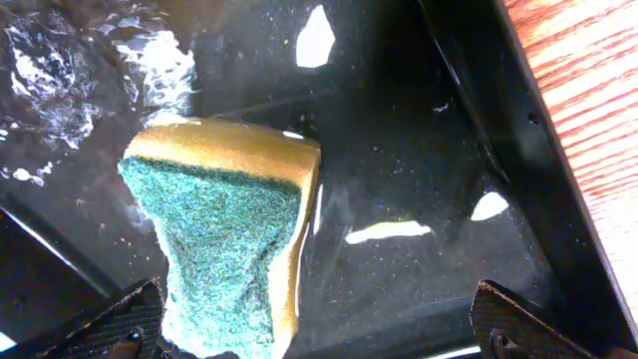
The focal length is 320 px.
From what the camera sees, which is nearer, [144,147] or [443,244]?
[144,147]

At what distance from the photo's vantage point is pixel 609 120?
3.77 inches

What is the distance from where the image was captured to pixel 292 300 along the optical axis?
119 mm

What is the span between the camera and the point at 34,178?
5.31 inches

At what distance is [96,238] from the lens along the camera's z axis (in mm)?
146

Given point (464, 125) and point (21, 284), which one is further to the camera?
point (21, 284)

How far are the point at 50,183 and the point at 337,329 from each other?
0.142 meters

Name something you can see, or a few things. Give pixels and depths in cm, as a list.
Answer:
- black tray (419, 119): 10.3 cm

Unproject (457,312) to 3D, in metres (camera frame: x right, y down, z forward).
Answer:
(0.060, 0.057, 0.138)

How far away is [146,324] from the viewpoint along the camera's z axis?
0.283 ft

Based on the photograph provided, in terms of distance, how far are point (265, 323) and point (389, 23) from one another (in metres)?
0.108

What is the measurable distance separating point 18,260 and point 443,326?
0.189m

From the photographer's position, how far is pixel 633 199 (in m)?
0.105

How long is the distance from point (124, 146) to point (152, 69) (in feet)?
0.111

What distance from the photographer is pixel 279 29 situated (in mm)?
97

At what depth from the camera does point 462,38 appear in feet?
0.296

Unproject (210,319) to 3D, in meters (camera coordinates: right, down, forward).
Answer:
(-0.038, 0.051, 0.117)

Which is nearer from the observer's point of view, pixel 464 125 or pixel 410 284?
pixel 464 125
